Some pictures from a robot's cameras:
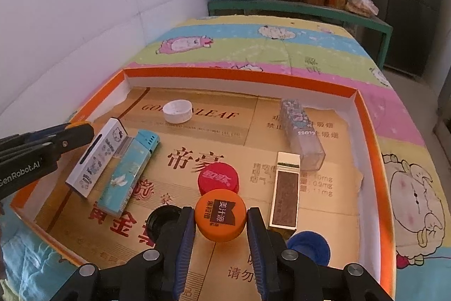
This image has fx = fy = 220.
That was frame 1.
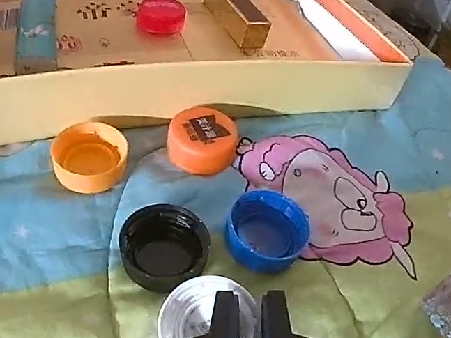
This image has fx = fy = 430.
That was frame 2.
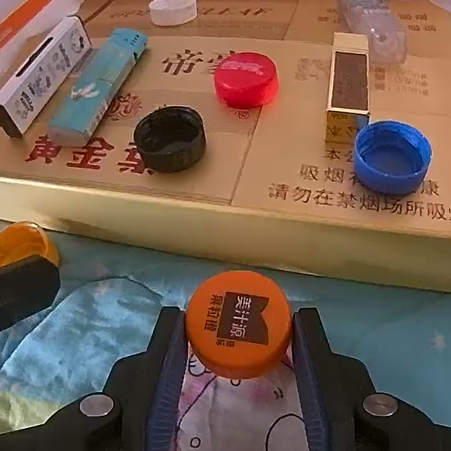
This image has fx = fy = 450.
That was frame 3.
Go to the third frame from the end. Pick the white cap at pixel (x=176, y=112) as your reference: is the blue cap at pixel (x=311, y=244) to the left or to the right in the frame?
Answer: right
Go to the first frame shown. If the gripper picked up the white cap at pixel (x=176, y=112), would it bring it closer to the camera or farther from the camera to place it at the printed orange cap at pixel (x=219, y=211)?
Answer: closer
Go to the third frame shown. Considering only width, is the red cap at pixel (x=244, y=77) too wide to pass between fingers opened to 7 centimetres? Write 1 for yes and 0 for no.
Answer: 0
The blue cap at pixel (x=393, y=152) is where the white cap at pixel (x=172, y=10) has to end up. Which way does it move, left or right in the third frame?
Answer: right
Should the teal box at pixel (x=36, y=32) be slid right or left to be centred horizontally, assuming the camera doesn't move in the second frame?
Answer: right
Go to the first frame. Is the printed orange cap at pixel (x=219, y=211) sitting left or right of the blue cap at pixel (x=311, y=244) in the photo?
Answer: left
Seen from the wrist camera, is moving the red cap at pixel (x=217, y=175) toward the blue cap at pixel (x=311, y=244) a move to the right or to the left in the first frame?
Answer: right
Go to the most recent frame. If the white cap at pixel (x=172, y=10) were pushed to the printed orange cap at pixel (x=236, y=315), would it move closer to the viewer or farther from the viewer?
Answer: closer
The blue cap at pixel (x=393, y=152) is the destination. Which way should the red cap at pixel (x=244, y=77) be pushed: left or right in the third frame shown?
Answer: right
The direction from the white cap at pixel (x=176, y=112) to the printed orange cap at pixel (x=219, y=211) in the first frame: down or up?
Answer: down
